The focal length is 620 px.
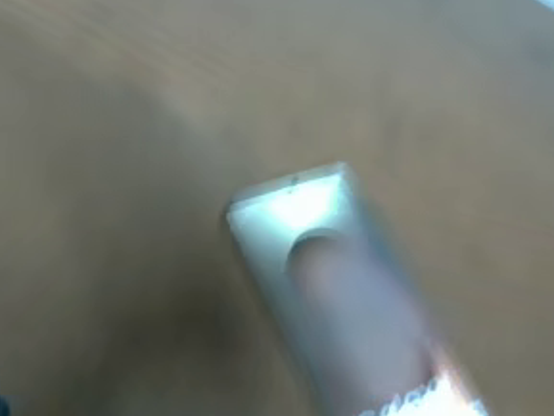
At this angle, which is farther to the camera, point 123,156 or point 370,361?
point 123,156

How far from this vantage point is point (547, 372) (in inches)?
13.55

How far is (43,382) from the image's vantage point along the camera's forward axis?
9.88 inches

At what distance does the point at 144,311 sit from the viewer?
0.28 metres

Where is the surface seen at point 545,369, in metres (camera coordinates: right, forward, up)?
(0.152, 0.345, -0.091)

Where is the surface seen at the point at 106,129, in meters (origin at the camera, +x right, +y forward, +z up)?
(-0.087, 0.322, 0.040)

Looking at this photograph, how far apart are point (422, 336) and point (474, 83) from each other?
0.761ft

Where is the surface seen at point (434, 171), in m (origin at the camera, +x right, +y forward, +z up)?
(0.101, 0.396, 0.024)

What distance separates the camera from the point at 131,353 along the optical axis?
269 mm

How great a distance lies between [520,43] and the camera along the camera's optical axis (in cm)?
52.0

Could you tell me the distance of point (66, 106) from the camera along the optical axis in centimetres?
32.1

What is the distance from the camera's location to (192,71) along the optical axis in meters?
0.36

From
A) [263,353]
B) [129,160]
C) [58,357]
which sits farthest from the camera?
[129,160]

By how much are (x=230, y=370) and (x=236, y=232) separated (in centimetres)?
6.6

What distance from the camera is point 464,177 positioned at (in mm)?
405

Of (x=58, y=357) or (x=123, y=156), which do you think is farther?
(x=123, y=156)

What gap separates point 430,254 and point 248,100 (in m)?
0.14

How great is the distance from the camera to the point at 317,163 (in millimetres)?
363

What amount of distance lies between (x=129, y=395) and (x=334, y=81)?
0.24m

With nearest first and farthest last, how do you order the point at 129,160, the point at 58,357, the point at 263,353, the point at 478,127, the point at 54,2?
the point at 58,357
the point at 263,353
the point at 129,160
the point at 54,2
the point at 478,127

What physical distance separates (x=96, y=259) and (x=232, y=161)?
94 millimetres

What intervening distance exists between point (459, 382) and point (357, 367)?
56 millimetres

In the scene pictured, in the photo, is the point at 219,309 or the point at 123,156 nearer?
the point at 219,309
